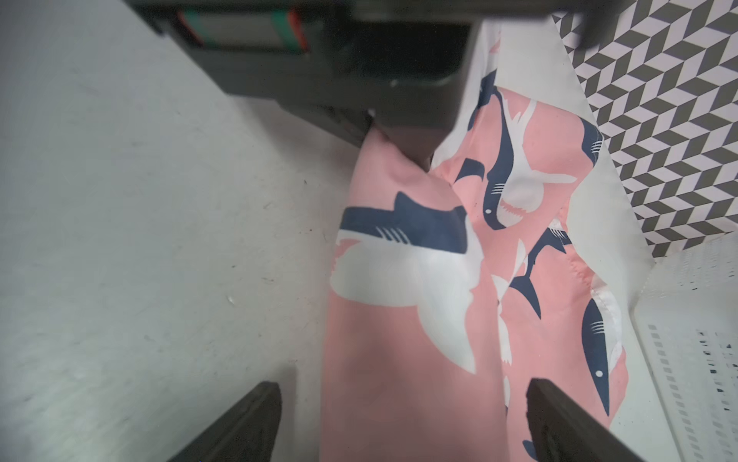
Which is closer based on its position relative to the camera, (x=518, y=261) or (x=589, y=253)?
(x=518, y=261)

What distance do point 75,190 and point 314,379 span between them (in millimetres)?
110

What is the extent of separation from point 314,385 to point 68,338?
8.5 centimetres

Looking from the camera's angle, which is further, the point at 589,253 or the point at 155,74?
the point at 589,253

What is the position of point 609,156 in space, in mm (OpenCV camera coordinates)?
(407, -127, 444)

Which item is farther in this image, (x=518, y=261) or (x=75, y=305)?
(x=518, y=261)

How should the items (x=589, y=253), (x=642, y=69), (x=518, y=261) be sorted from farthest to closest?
(x=642, y=69) → (x=589, y=253) → (x=518, y=261)

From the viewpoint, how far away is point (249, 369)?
0.104 metres

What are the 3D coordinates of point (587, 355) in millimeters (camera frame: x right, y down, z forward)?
(157, 81, 189)

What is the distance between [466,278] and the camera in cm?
9.8

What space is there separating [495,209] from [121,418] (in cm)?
20.6

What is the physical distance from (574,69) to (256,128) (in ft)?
1.794

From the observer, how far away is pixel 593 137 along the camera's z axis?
203mm

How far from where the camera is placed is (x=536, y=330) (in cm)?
18.4

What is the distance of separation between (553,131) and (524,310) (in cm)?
12.8

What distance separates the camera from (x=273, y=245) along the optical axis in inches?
4.67

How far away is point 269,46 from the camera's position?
0.053 meters

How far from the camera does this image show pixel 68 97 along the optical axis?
92 mm

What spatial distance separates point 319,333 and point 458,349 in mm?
63

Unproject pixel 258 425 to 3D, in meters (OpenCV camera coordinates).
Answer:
(-0.035, 0.054, 0.079)

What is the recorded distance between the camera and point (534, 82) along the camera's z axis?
1.059 ft

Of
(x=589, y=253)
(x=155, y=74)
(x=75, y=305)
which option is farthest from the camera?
(x=589, y=253)

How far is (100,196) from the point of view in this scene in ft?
0.301
